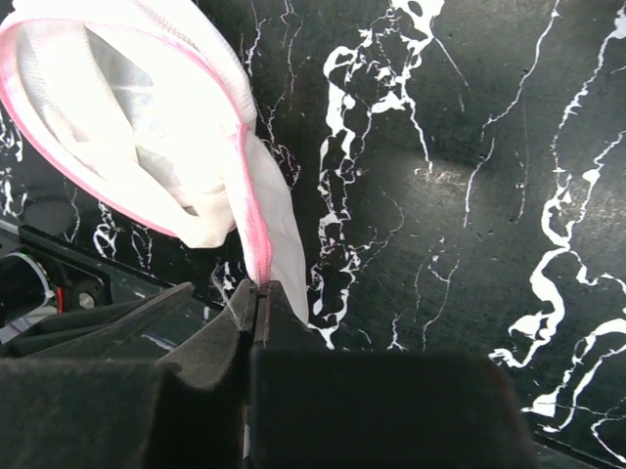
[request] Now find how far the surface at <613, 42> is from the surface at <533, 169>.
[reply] About 6.5 centimetres
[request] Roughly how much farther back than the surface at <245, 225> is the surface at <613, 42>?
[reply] About 5.6 centimetres
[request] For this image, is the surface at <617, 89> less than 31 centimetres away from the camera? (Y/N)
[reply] Y
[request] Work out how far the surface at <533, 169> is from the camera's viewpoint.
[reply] About 23.7 centimetres
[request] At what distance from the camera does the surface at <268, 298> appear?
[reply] About 11.8 centimetres
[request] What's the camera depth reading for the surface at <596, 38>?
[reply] About 20.7 centimetres
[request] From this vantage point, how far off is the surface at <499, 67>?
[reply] About 22.4 centimetres
